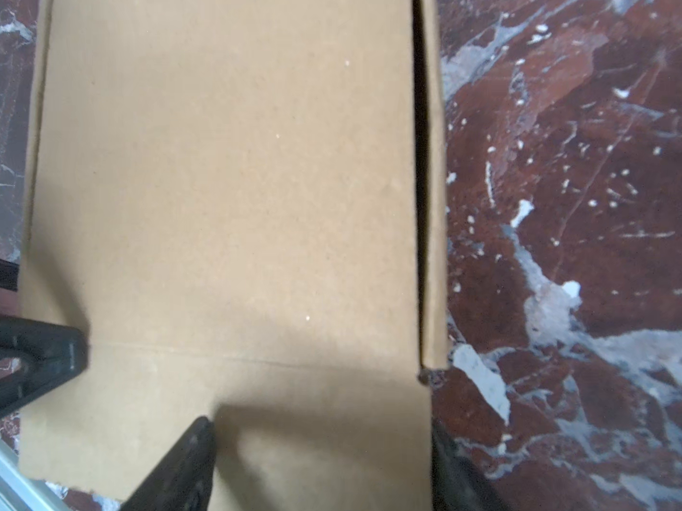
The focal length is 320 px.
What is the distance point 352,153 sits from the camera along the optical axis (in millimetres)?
87

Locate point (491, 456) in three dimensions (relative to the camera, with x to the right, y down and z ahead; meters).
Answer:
(0.052, 0.067, 0.122)

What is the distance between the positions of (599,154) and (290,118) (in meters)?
0.11

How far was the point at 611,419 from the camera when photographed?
116mm

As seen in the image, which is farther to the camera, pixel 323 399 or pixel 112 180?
pixel 112 180

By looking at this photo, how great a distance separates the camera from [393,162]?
0.276ft

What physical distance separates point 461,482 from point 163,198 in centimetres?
10.7

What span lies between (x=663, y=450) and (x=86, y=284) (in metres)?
0.20

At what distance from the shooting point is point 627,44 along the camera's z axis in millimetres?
122

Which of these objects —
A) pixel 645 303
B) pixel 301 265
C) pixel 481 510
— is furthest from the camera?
pixel 645 303

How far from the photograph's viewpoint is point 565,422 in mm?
118

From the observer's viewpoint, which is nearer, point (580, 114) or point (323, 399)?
point (323, 399)

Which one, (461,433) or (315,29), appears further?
(461,433)

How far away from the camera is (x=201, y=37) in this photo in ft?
0.33

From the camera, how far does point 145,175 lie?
102mm

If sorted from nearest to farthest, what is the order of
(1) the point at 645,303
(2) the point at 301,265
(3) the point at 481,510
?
1. (3) the point at 481,510
2. (2) the point at 301,265
3. (1) the point at 645,303

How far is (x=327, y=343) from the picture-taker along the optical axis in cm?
8.5

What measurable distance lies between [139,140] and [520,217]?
13.8cm

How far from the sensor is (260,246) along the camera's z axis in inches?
3.59

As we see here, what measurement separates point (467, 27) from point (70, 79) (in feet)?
0.52

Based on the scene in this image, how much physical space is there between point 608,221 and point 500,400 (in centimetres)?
6.9

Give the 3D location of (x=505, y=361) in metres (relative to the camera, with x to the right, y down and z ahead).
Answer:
(0.058, 0.035, 0.124)

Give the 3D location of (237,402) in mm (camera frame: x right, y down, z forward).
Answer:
(-30, 39, 90)
